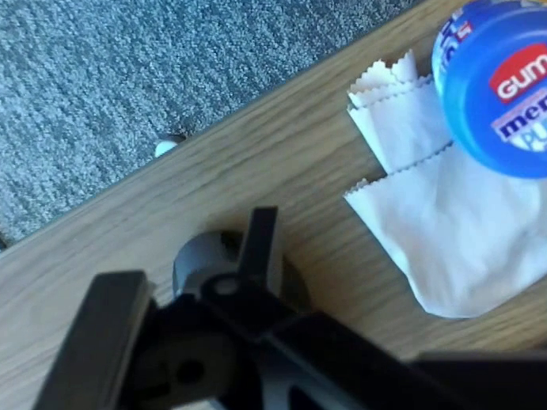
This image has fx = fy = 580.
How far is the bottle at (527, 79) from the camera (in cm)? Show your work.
Physical size ≈ 5.4 cm
Edges: (505, 175), (545, 5)
Apparent size = √((545 - 505)² + (175 - 5)²) = 175 px
Distance = focal length × physical size / apparent size = 580 × 5.4 / 175 = 17.9 cm
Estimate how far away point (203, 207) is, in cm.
31.7
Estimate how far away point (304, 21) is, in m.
1.007
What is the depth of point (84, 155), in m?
1.162
